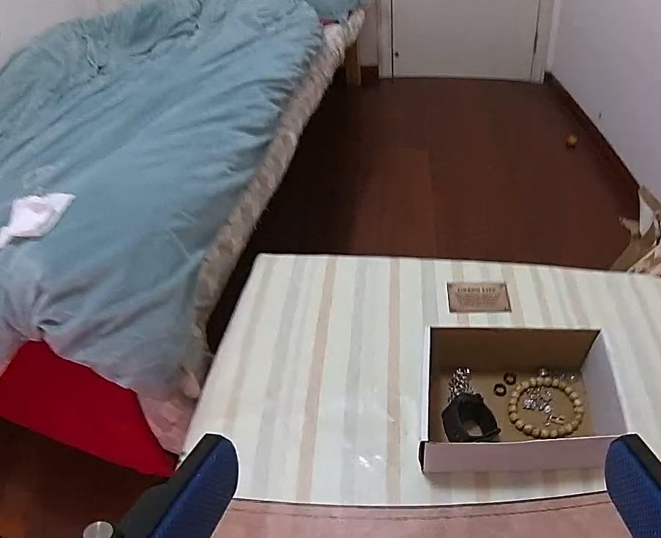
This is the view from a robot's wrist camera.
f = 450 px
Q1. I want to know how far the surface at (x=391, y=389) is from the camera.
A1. ~44.0 centimetres

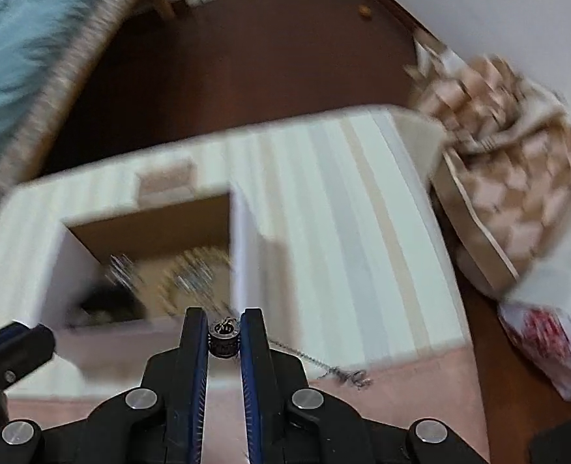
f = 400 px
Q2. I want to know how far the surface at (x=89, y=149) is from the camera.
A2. ~134.2 centimetres

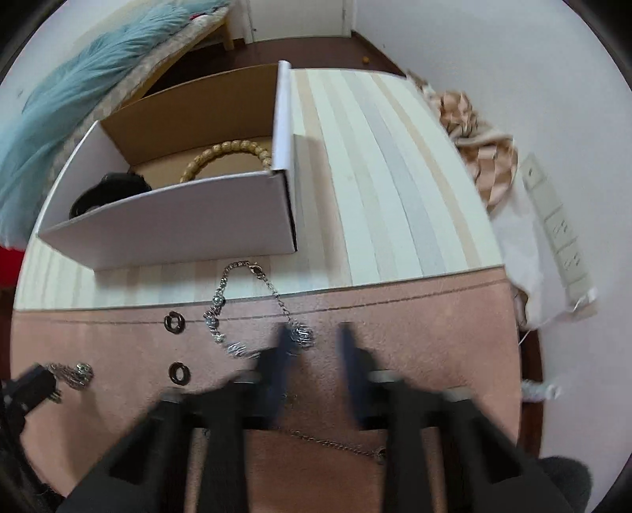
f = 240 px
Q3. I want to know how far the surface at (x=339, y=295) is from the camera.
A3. ~13.6 centimetres

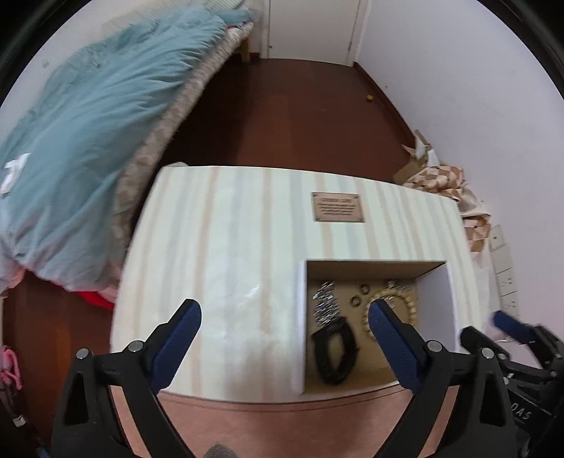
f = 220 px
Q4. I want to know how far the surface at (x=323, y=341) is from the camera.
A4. ~18.6 centimetres

